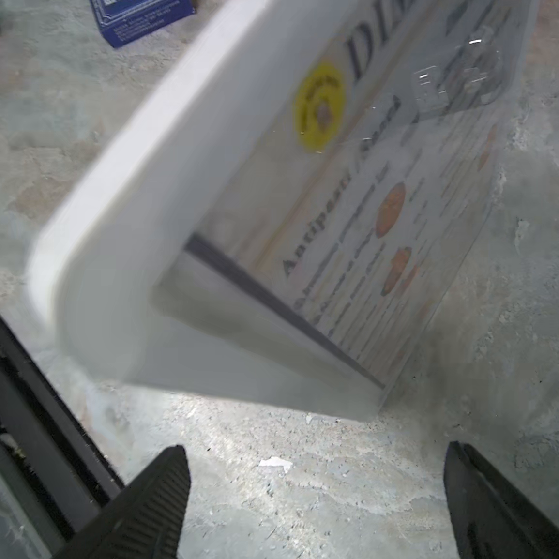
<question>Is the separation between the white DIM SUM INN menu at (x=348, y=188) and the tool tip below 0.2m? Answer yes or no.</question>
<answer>Yes</answer>
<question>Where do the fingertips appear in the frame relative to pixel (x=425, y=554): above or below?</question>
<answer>Above</answer>
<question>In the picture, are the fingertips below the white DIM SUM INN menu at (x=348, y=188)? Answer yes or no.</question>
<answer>Yes</answer>
